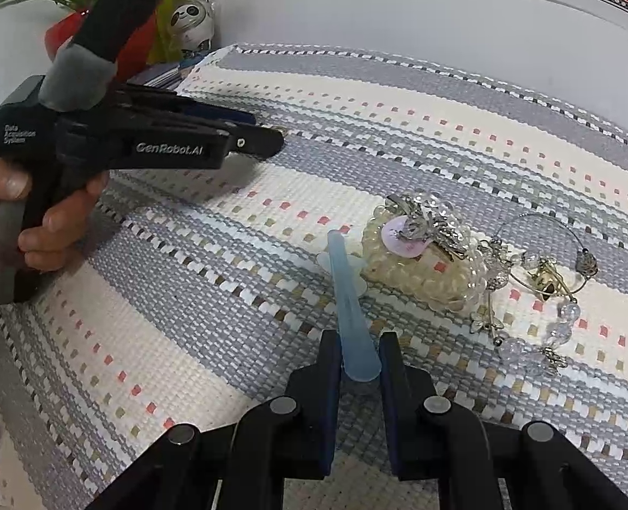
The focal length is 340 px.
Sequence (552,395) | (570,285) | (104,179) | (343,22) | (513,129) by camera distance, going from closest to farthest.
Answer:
(552,395) → (570,285) → (104,179) → (513,129) → (343,22)

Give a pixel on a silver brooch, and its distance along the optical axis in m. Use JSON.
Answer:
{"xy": [428, 228], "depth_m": 0.143}

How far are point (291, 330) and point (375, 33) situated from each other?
1.045 ft

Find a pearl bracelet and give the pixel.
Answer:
[425,274]

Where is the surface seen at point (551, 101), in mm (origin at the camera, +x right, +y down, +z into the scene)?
(200, -136, 213)

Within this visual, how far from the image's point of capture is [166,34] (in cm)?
39.6

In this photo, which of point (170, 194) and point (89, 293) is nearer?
point (89, 293)

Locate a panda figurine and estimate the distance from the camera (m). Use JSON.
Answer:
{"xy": [190, 23], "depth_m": 0.378}

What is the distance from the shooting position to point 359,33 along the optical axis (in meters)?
0.309

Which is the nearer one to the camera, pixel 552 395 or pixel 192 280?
pixel 552 395

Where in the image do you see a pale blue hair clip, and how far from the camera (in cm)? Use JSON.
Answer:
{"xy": [354, 323], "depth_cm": 13.0}

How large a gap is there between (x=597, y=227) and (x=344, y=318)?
16.4 cm

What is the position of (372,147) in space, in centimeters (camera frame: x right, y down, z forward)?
(3.8, -7.2, 21.4)

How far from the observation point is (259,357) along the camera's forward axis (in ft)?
0.445

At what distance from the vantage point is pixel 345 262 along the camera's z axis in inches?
6.14

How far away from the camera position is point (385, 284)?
0.148 meters

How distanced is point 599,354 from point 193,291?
19.8 cm

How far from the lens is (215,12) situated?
398 mm

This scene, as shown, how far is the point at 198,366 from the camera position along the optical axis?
136 mm

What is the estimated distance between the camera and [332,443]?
7.3 centimetres

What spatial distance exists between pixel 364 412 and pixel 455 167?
15.6cm
